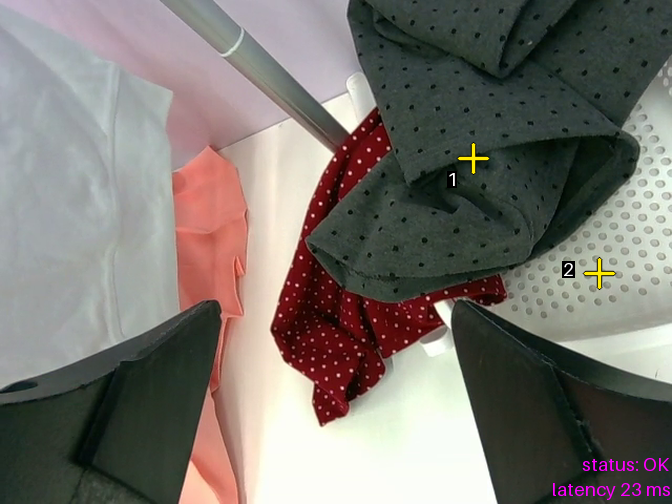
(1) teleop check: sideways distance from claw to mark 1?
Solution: That's 100 mm right.
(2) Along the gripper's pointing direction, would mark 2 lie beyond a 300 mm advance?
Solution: No
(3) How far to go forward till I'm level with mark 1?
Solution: Mark 1 is 167 mm ahead.
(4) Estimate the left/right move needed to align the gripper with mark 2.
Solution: Estimate: 218 mm right.
